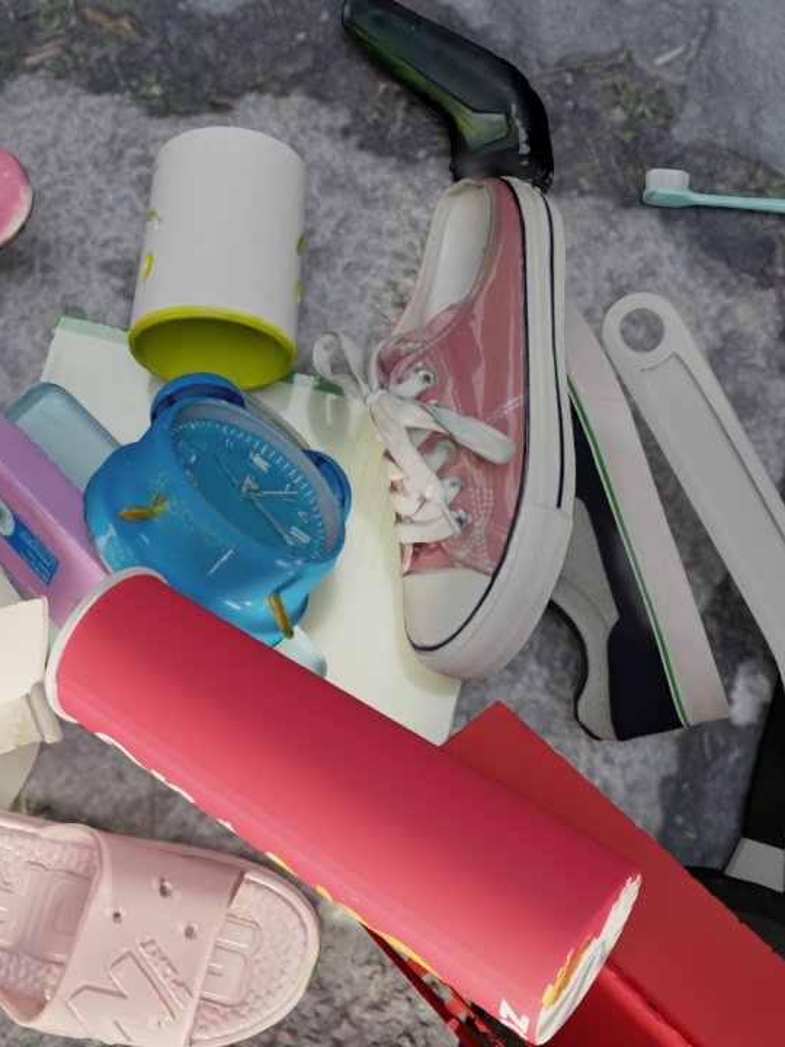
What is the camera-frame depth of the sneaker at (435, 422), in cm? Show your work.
Edge pixels: (460, 180), (479, 679)
Actual size across the line of sight ~ 23.3 cm
Size in pixels = sqrt((479 - 460)**2 + (679 - 180)**2) = 499 px
Focal length ~ 1330 px
Depth = focal length * actual size / size in pixels = 1330 * 23.3 / 499 = 62.1 cm
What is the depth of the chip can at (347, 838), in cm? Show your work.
Edge pixels: (70, 614), (602, 966)
Actual size across the line of sight ~ 23.3 cm
Size in pixels = sqrt((602 - 70)**2 + (966 - 614)**2) = 638 px
Depth = focal length * actual size / size in pixels = 1330 * 23.3 / 638 = 48.6 cm
